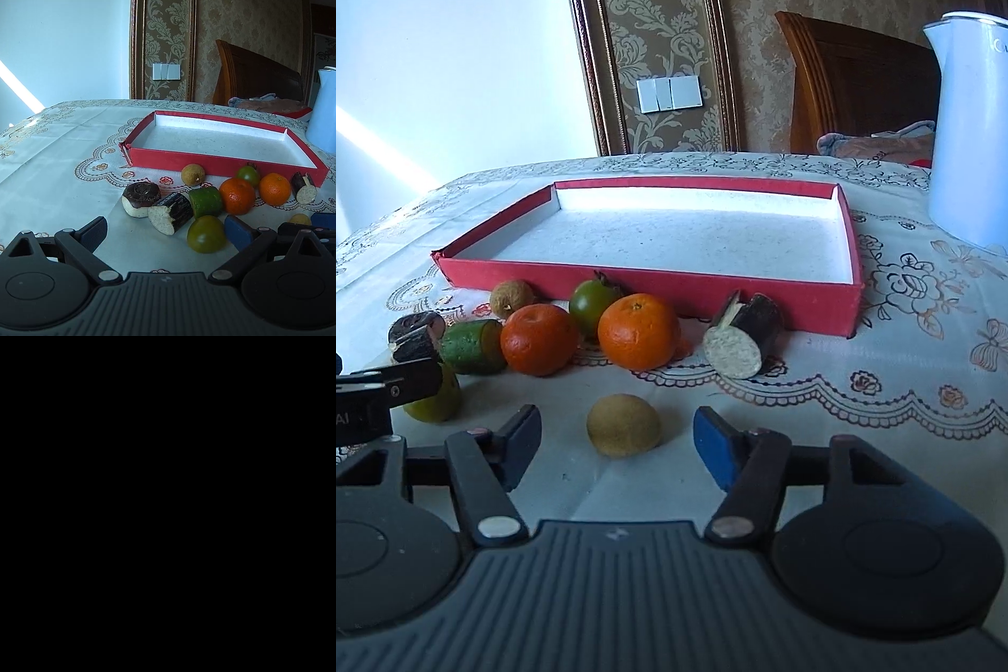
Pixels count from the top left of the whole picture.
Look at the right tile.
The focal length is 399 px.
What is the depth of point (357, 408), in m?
0.111
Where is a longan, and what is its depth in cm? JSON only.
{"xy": [623, 425], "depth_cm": 15.8}
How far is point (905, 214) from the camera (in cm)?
32.9
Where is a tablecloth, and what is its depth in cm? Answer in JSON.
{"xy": [895, 394], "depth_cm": 16.0}
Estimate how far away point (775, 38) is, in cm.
94.0
